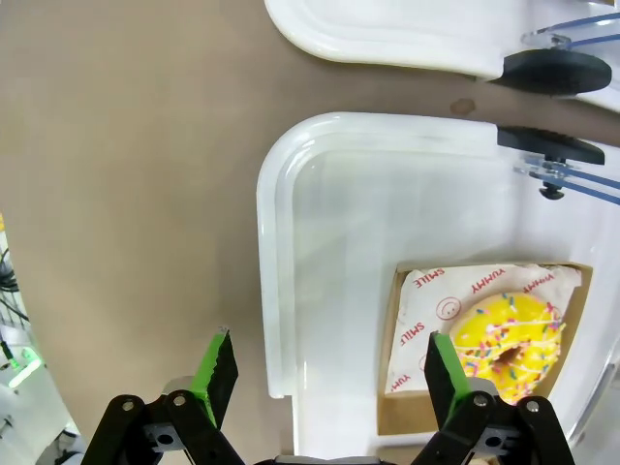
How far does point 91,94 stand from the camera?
0.19 meters

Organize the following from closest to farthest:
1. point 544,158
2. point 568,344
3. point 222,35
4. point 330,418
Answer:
1. point 544,158
2. point 222,35
3. point 568,344
4. point 330,418

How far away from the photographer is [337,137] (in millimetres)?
170

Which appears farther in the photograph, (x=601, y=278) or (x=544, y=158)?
(x=601, y=278)

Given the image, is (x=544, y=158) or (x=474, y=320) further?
(x=474, y=320)

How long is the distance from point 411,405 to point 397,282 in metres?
0.10

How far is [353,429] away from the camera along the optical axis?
261 millimetres

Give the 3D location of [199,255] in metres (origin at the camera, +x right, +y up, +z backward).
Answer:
(-0.073, -0.009, -0.220)

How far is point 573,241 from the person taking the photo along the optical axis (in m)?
0.20

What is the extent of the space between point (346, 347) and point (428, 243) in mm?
90

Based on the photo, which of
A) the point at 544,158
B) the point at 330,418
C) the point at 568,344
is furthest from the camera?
the point at 330,418

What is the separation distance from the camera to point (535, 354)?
0.19m

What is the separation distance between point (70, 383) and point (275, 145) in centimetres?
30.6

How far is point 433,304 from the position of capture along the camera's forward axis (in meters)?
0.22

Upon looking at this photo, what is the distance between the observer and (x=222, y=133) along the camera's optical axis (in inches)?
7.68

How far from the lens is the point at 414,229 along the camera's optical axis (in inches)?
8.02

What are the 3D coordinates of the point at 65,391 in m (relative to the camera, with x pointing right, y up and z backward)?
(-0.253, -0.155, -0.274)

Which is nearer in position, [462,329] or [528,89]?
[528,89]

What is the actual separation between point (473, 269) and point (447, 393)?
126 mm

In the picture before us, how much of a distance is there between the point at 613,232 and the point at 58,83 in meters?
0.43

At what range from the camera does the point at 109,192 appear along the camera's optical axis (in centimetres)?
20.8

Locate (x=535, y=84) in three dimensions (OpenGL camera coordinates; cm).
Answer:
(11.8, 8.3, -14.5)

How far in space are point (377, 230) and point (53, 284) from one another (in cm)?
25.7
